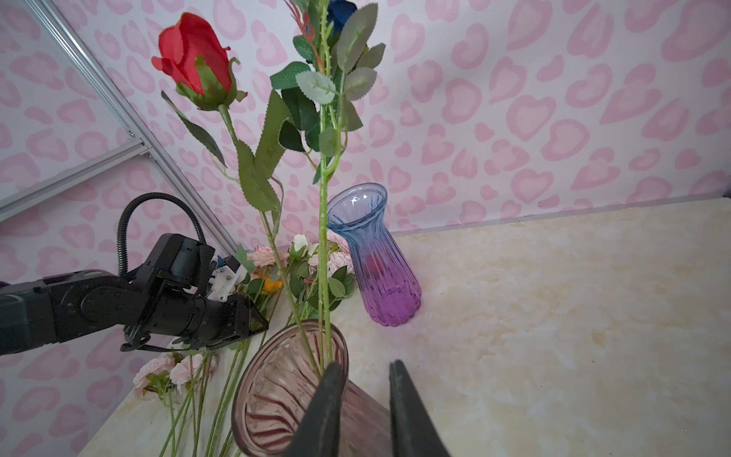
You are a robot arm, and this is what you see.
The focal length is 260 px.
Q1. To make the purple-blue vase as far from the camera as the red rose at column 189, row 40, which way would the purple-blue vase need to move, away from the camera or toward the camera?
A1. Toward the camera

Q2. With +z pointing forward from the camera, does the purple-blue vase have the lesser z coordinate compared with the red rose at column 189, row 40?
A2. No

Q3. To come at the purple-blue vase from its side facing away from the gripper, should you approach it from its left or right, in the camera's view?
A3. Right

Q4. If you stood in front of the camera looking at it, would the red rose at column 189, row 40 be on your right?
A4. Yes

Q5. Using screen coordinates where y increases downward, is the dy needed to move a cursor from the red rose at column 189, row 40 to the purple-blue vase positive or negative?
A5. Positive

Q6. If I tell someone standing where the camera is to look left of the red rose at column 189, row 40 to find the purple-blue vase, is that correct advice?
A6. No

